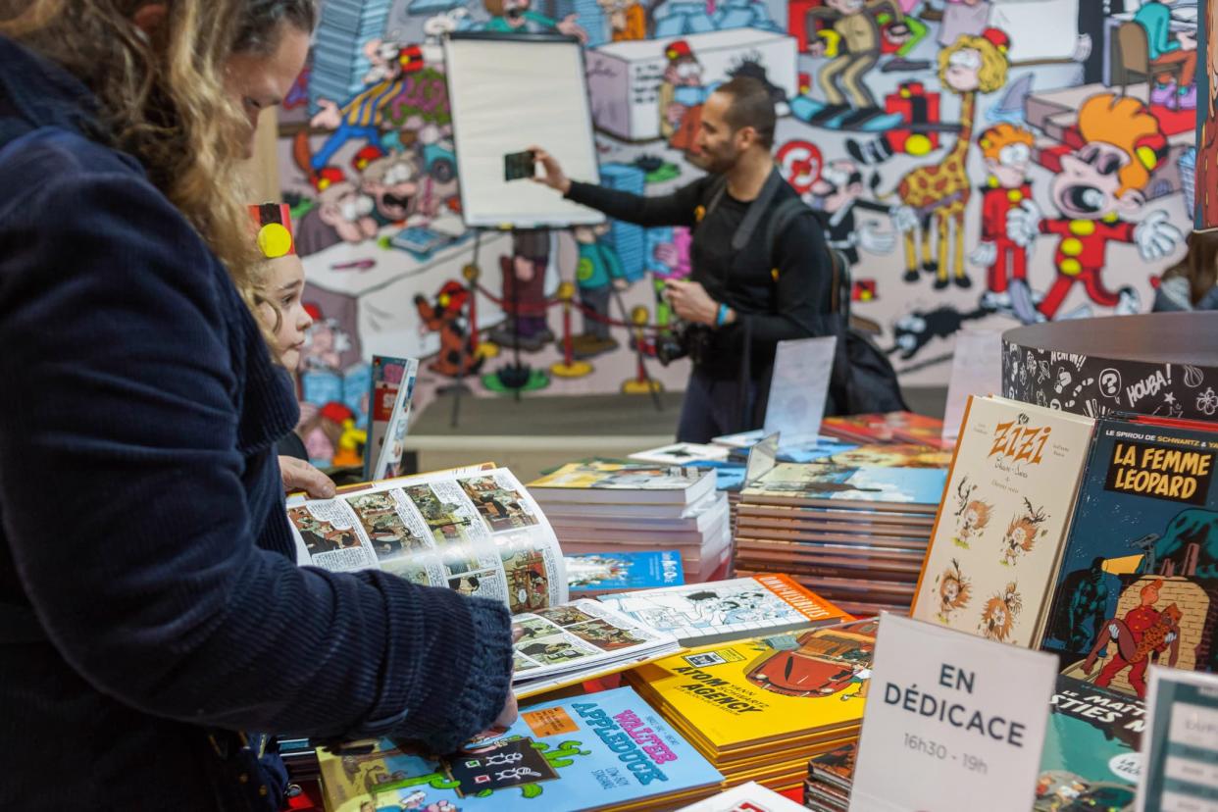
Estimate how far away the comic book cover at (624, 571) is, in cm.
148.6
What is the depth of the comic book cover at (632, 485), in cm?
160.2
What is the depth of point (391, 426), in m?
1.60
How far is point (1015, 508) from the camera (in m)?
1.05
